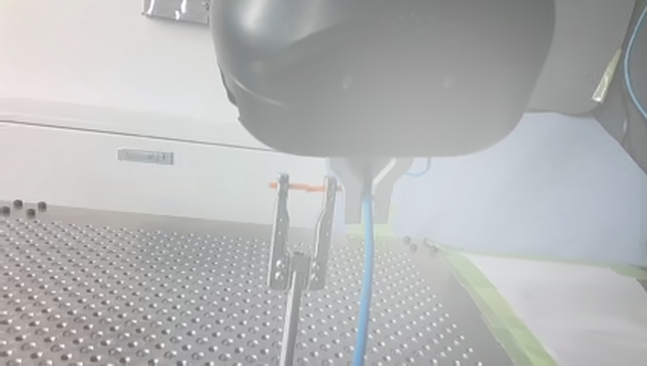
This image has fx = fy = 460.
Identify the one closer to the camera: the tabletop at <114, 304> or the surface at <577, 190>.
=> Checking the tabletop at <114, 304> against the surface at <577, 190>, the one with less depth is the tabletop at <114, 304>.
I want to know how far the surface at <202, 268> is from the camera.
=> The surface at <202, 268> lies at roughly 500 millimetres from the camera.
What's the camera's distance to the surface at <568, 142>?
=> The surface at <568, 142> lies at roughly 1015 millimetres from the camera.
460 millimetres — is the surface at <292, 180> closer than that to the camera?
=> No.
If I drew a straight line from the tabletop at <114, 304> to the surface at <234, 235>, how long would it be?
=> Measured point to point, the tabletop at <114, 304> and the surface at <234, 235> are 210 millimetres apart.
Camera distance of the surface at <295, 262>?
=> Along the camera's viewing axis, the surface at <295, 262> is 250 millimetres out.
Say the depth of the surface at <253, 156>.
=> The surface at <253, 156> has a depth from the camera of 1082 millimetres.
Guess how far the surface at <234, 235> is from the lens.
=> The surface at <234, 235> appears at a camera distance of 607 millimetres.
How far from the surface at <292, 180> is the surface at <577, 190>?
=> From the surface at <577, 190> to the surface at <292, 180> it is 604 millimetres.
